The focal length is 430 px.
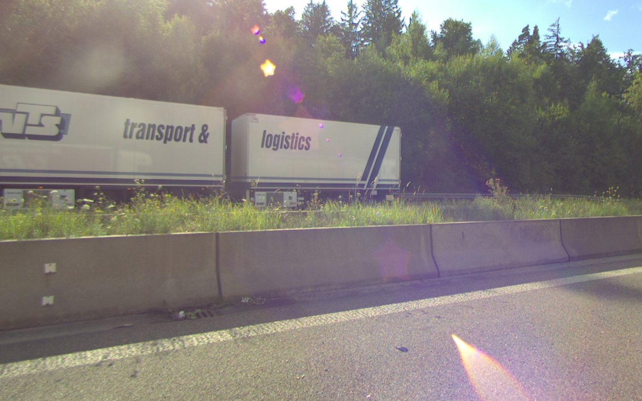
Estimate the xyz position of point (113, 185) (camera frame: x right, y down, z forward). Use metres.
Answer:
(-7.17, -0.53, 15.76)

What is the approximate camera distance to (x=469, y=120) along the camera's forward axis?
36.8 metres

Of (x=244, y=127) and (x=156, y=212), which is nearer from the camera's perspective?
(x=156, y=212)

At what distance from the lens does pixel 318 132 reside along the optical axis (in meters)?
18.6

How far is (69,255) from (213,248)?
5.00ft

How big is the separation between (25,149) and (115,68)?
11243 millimetres

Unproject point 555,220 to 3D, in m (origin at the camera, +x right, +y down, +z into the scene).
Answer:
(4.95, 0.40, 8.70)

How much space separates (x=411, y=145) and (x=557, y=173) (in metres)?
29.7

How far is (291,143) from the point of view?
713 inches

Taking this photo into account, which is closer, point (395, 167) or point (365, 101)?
point (395, 167)

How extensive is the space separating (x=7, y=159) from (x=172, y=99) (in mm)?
10896

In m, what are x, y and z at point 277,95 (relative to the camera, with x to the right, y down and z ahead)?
(-2.71, -6.43, 27.60)

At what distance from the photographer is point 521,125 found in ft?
118

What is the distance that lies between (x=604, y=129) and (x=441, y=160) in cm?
2239

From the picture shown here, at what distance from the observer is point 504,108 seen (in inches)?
1429

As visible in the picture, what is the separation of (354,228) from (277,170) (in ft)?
40.4

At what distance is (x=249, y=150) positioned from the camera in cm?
1740

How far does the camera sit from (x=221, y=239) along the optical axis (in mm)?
5704

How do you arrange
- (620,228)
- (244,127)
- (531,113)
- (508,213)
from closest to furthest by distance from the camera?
(508,213) → (620,228) → (244,127) → (531,113)

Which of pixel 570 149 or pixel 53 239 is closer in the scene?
pixel 53 239

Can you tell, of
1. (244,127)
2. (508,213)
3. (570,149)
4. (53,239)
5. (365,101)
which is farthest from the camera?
(570,149)

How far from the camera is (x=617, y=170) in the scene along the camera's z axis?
4690cm

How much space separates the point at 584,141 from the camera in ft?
147
